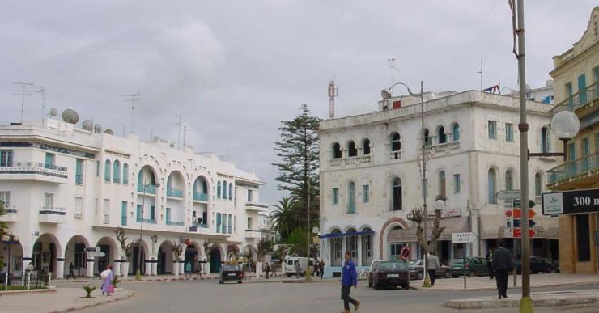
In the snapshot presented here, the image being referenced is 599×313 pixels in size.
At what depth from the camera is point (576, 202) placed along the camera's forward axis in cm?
1195

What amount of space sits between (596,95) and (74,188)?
148 ft

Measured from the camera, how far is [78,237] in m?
69.7

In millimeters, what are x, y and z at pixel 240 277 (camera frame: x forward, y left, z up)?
(55222, 4036, -8238)

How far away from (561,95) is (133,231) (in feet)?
143

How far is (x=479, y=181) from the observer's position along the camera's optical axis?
55544mm

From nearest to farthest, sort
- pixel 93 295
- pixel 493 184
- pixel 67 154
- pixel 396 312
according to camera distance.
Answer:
1. pixel 396 312
2. pixel 93 295
3. pixel 493 184
4. pixel 67 154

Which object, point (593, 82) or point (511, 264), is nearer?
point (511, 264)

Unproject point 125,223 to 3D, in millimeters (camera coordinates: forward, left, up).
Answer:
(73617, 15697, -6075)

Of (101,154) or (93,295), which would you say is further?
(101,154)

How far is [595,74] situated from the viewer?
4063 centimetres

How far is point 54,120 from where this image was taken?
228 ft

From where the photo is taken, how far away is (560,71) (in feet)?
147

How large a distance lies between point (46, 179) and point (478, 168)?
110ft

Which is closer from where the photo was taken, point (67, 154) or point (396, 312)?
point (396, 312)

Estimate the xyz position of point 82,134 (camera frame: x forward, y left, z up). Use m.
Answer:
(70.15, 18.65, 1.88)

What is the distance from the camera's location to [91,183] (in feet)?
231

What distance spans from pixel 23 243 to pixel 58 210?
4244 millimetres

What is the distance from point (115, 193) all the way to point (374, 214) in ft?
78.9

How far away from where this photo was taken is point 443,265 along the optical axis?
168ft

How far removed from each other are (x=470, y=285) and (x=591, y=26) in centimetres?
1516

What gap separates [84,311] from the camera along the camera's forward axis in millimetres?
25503

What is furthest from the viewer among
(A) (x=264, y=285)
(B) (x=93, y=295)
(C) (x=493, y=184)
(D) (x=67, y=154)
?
(D) (x=67, y=154)
